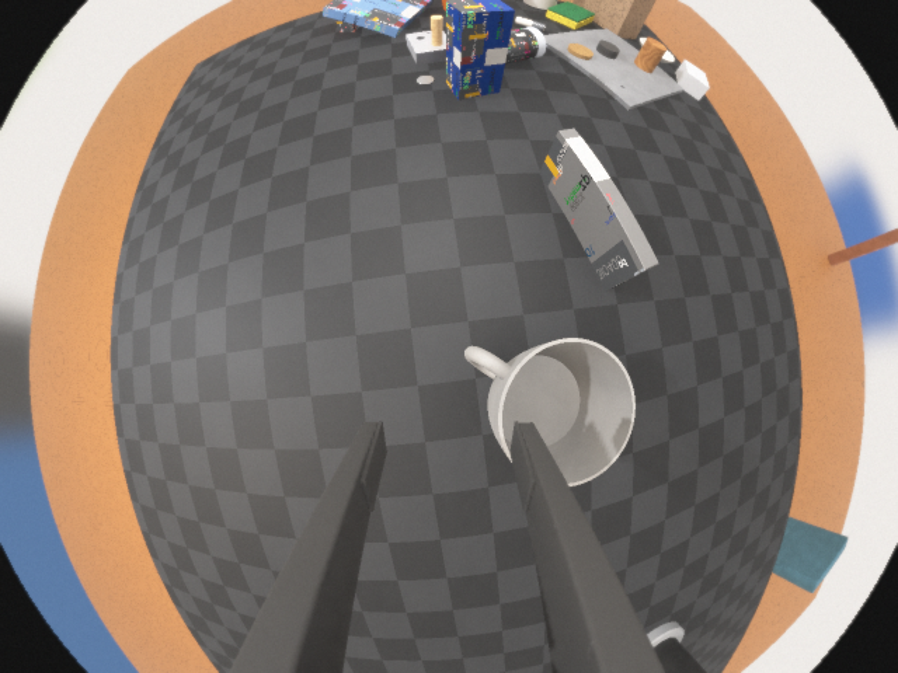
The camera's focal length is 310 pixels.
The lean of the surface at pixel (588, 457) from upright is 1°.
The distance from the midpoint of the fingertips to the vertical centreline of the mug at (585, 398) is 75 millimetres.
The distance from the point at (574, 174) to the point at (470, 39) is 178 millimetres.
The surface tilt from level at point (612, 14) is 90°.
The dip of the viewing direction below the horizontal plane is 84°.
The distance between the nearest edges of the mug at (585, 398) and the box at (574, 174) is 79 millimetres.
